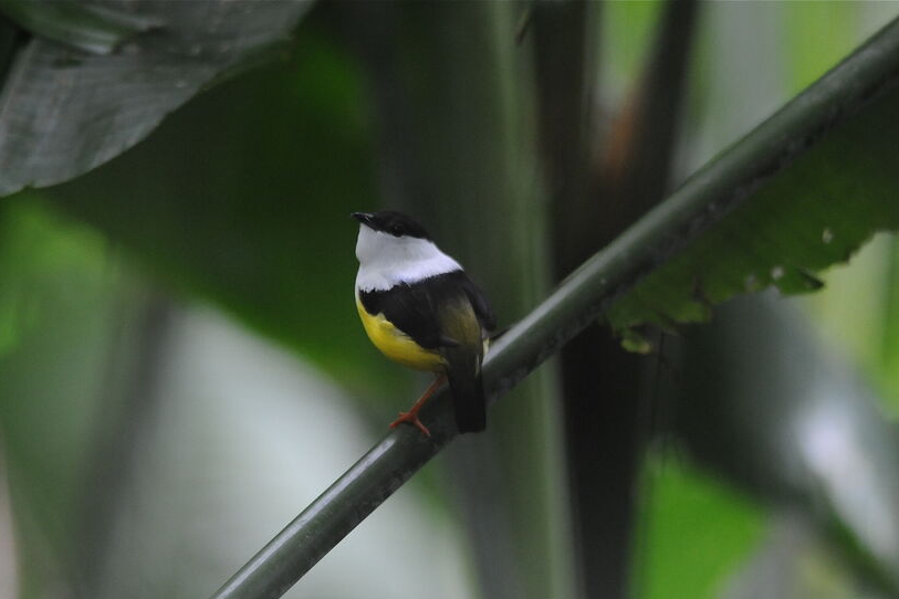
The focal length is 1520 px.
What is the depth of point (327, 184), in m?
0.84
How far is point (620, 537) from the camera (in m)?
0.81
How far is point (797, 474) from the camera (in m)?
0.81
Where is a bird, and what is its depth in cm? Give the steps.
Pixel: (422, 314)
Edges: (375, 214), (479, 431)
Size in pixels = sqrt((479 - 375)**2 + (431 - 214)**2) = 241 px
Actual size ~ 9.7 cm
Distance from the camera = focal length * actual size / size in pixels = 1520 * 9.7 / 241 = 61.2 cm
